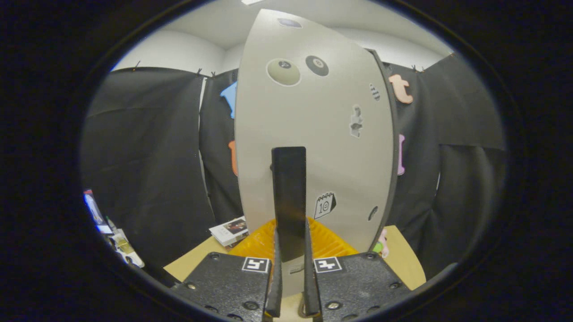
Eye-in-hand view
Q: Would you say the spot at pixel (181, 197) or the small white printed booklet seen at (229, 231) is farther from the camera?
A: Of the spot at pixel (181, 197) and the small white printed booklet seen at (229, 231), the one with the larger depth is the spot at pixel (181, 197).
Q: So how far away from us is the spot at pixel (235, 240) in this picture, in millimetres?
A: The estimated depth of the spot at pixel (235, 240) from the camera is 592 millimetres.
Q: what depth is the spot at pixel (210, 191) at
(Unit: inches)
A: The camera sees the spot at pixel (210, 191) at a depth of 40.5 inches.
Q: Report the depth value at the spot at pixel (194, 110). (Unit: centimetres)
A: The spot at pixel (194, 110) appears at a camera distance of 89.1 centimetres.
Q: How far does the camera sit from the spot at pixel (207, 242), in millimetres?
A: The spot at pixel (207, 242) sits 649 millimetres from the camera.
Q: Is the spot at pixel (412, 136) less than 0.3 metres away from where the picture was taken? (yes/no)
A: No.
